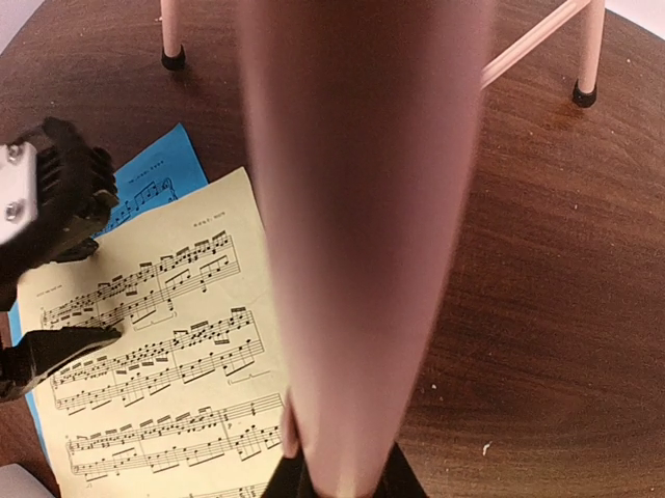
(1) how much to move the arm left or right and up or down so it lines up with the stand leg at pixel (585,92)
Solution: 19.3 centimeters to the right and 11.3 centimeters up, then it's aligned.
(2) Where does the blue page lie vertically with respect to the gripper's line of approach, according to the wrist camera?
Solution: Nudge it 4.6 centimeters up.
(3) What is the depth value of the stand leg at pixel (585,92)?
Solution: It's 21.2 centimeters away.
